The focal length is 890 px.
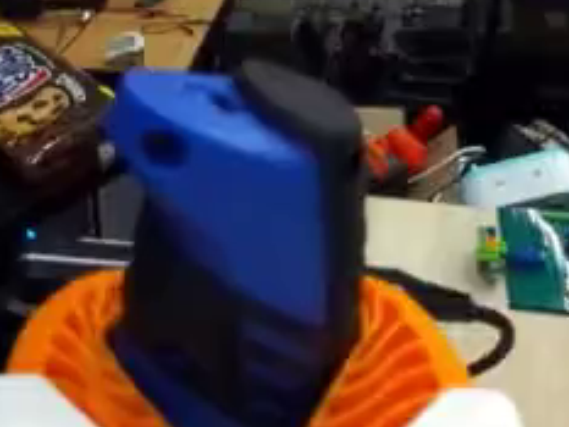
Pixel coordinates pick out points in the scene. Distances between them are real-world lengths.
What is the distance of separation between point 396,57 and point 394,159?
178.1 centimetres

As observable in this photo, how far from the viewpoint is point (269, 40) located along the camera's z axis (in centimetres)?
272.2

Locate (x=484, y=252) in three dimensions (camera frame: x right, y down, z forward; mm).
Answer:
(176, 35, 804)

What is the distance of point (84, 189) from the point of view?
864mm

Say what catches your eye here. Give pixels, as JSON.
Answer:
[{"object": "screwdriver", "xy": [225, 233]}]

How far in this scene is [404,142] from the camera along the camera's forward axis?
1118 millimetres

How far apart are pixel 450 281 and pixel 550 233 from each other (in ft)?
0.408

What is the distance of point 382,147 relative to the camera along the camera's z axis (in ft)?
3.656

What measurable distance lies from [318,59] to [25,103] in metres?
2.024

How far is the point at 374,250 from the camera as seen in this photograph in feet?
2.722

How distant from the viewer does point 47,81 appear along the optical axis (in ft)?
3.038

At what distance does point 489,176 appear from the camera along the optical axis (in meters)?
1.010

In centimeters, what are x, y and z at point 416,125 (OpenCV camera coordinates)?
(16.5, -11.0, 115.1)

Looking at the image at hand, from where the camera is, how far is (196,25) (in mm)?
1541
